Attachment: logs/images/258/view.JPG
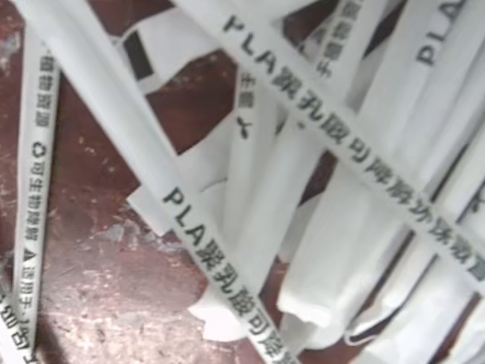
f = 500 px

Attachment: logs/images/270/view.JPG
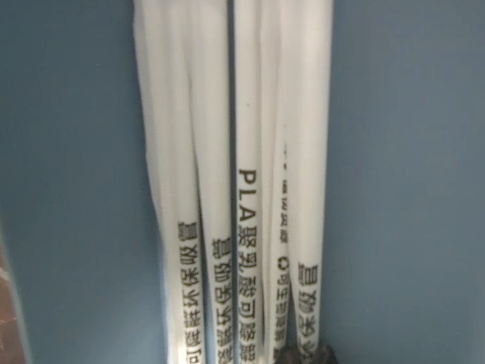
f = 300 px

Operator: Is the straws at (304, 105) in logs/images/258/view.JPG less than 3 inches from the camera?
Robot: no
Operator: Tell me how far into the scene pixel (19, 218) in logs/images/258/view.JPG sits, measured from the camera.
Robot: Approximately 5.3 inches.
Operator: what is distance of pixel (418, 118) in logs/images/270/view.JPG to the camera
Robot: That's 2.7 inches.
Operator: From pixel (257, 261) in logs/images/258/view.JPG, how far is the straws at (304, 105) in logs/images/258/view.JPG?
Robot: Around 1.5 inches, point to point.
